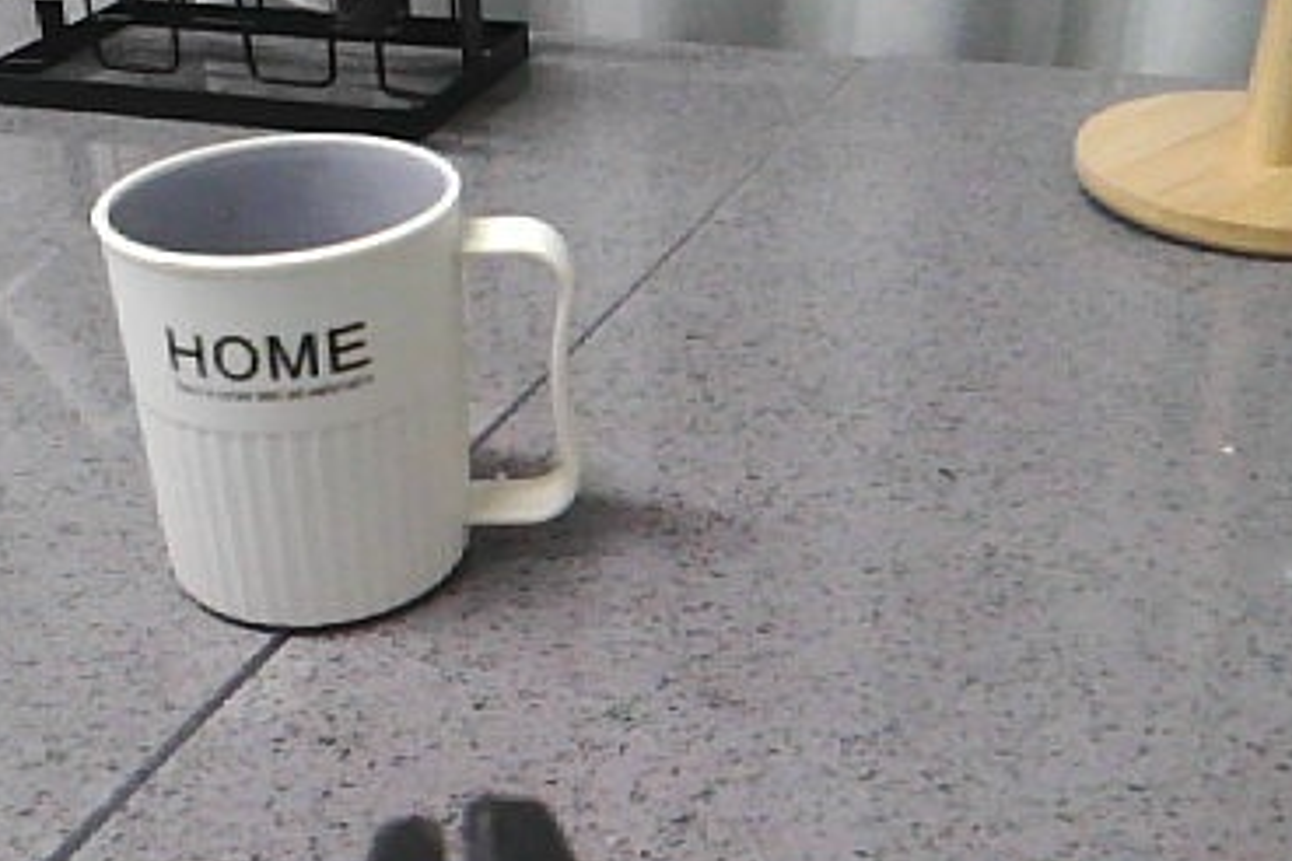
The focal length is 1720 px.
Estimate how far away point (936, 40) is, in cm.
77.1
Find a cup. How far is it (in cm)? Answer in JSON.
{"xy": [288, 267], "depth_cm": 35.6}
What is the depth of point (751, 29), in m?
0.82
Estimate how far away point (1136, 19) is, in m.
0.74
